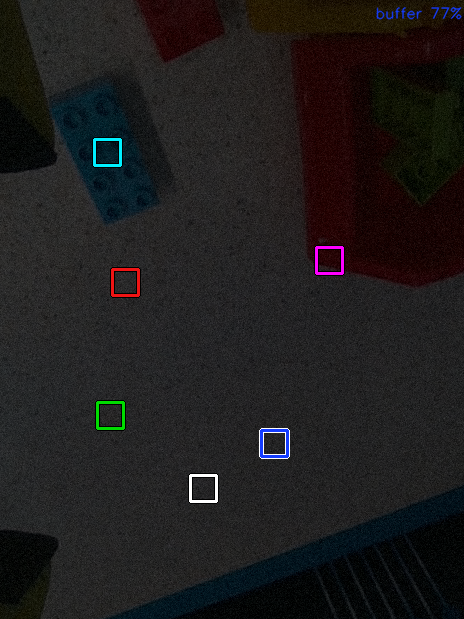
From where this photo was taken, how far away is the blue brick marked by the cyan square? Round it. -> The picture puts the blue brick marked by the cyan square at a depth of 27 cm.
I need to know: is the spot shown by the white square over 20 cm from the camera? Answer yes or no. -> yes
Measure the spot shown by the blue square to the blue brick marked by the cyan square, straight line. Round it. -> The vector from the spot shown by the blue square to the blue brick marked by the cyan square has a length of 28 cm.
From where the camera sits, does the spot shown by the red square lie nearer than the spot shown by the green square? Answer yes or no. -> yes
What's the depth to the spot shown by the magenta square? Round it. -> The spot shown by the magenta square is at a depth of 32 cm.
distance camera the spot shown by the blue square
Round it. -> From the viewpoint of this photo, the spot shown by the blue square is 45 cm away.
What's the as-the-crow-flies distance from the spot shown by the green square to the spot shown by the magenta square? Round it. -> The distance separating the spot shown by the green square and the spot shown by the magenta square is roughly 19 cm.
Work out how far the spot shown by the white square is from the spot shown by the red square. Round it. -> In the real scene, the spot shown by the white square and the spot shown by the red square are separated by 22 cm, point to point.
